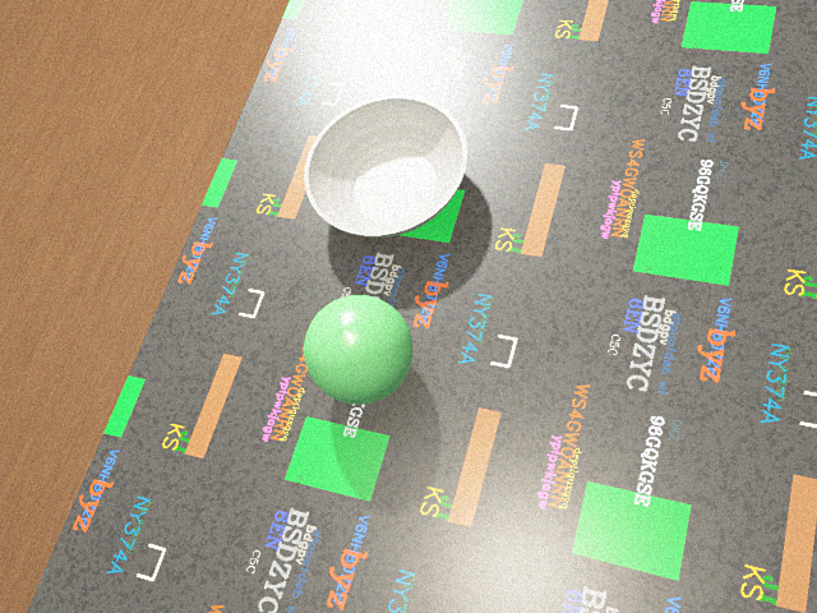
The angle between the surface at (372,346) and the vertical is 54 degrees.
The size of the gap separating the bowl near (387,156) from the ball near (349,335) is 5 cm.
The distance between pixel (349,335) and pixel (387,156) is 18 cm.
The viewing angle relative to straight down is 29 degrees.
